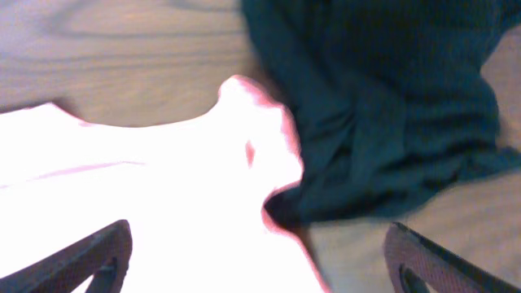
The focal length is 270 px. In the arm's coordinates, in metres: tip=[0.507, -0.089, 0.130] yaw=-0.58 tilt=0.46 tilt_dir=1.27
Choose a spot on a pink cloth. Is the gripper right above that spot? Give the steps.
Pink cloth: at (183, 177)
Going straight down, the gripper lands at: (279, 188)
Offset right in the picture ≈ -0.088 m
Offset up in the picture ≈ 0.007 m
Picture right, in the arm's axes = (cos(yaw), sin(yaw)) = (cos(-0.58), sin(-0.58)) = (0.836, -0.548)
Picture up, in the arm's axes = (-sin(yaw), cos(yaw)) = (0.548, 0.836)
Move = offset right × picture right + offset up × picture up = -0.088 × (0.836, -0.548) + 0.007 × (0.548, 0.836) = (-0.070, 0.054) m
Goal = tip + move = (0.507, -0.089) + (-0.070, 0.054) = (0.437, -0.035) m
Length of the move = √((-0.070)² + 0.054²) = 0.088 m
Lined up (within 0.02 m)? 0.088 ≥ 0.02, so no
